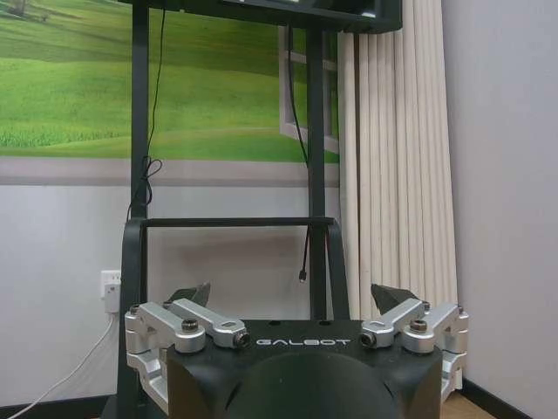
Q1. I want to know how far pixel (392,264) is from the camera.
a) 107 centimetres
b) 67 centimetres
A1. a

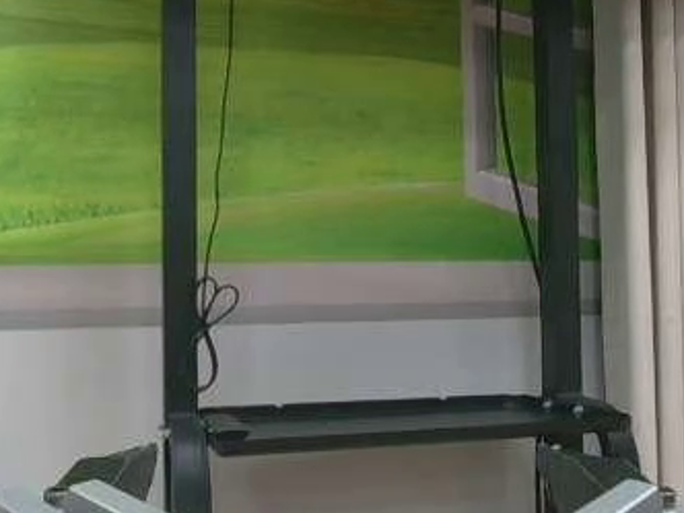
Q2. I want to know how far pixel (553,332) is from the camera.
a) 112 centimetres
b) 51 centimetres
c) 11 centimetres
d) 24 centimetres
A2. a

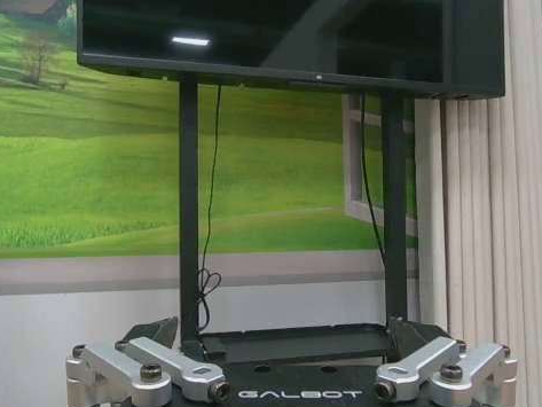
Q3. I want to know how far pixel (37,115) is from the camera.
a) 182 centimetres
b) 62 centimetres
c) 106 centimetres
A3. c

